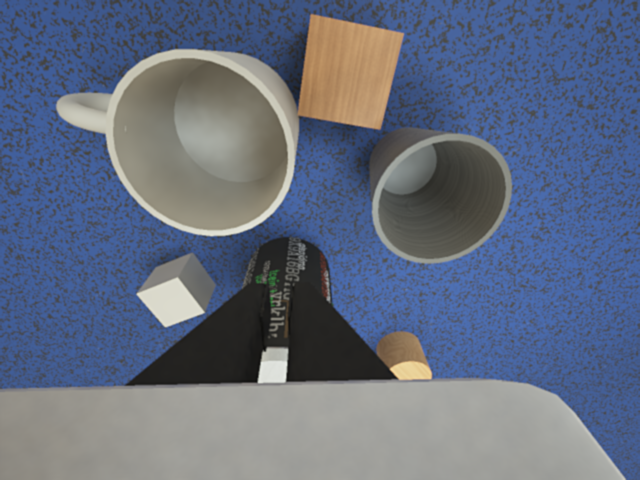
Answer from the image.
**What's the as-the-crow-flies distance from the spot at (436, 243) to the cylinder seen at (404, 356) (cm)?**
Approximately 13.5 centimeters

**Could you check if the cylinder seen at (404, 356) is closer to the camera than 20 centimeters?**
No

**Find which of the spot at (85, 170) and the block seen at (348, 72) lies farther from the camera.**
The spot at (85, 170)

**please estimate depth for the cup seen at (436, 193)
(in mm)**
Approximately 229 millimeters

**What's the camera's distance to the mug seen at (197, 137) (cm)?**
Approximately 22.3 centimeters

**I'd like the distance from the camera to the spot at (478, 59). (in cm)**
Approximately 20.9 centimeters

